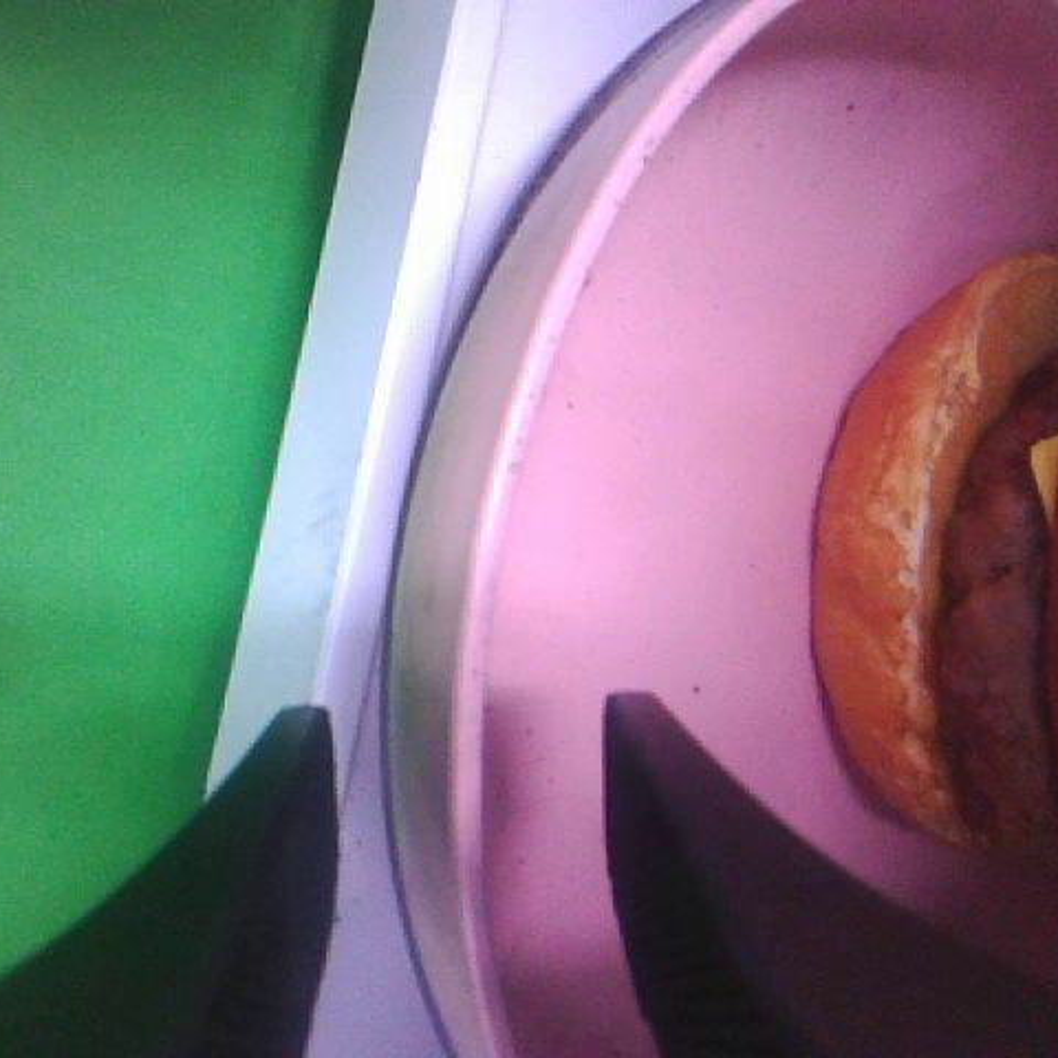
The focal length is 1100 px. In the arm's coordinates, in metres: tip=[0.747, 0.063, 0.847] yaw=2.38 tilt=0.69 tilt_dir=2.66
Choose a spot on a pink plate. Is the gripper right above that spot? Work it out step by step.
Pink plate: at (679, 508)
Spot straight below the gripper: (442, 765)
Gap right in the image ≈ 0.075 m
Gap up in the image ≈ 0.015 m
Image right, in the arm's axes = (cos(yaw), sin(yaw)) = (cos(2.38), sin(2.38)) = (-0.724, 0.690)
Image up, in the arm's axes = (-sin(yaw), cos(yaw)) = (-0.690, -0.724)
Move = gap right * image right + gap up * image up = 0.075 * (-0.724, 0.690) + 0.015 * (-0.690, -0.724) = (-0.065, 0.041) m
Goal = tip + move = (0.747, 0.063) + (-0.065, 0.041) = (0.682, 0.104) m
Length of the move = sqrt((-0.065)^2 + 0.041^2) = 0.077 m
Lined up (within 0.02 m)? 0.077 >= 0.02, so no
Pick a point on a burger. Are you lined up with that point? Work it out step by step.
Burger: at (986, 642)
Spot straight below the gripper: (442, 765)
Gap right in the image ≈ 0.109 m
Gap up in the image ≈ -0.005 m (measured in the arm's xy plane; from this camera angle, the point appears above the landing spot)
Image right, in the arm's axes = (cos(yaw), sin(yaw)) = (cos(2.38), sin(2.38)) = (-0.724, 0.690)
Image up, in the arm's axes = (-sin(yaw), cos(yaw)) = (-0.690, -0.724)
Move = gap right * image right + gap up * image up = 0.109 * (-0.724, 0.690) + (-0.005) * (-0.690, -0.724) = (-0.075, 0.079) m
Goal = tip + move = (0.747, 0.063) + (-0.075, 0.079) = (0.672, 0.142) m
Length of the move = sqrt((-0.075)^2 + 0.079^2) = 0.109 m
Lined up (within 0.02 m)? 0.109 >= 0.02, so no
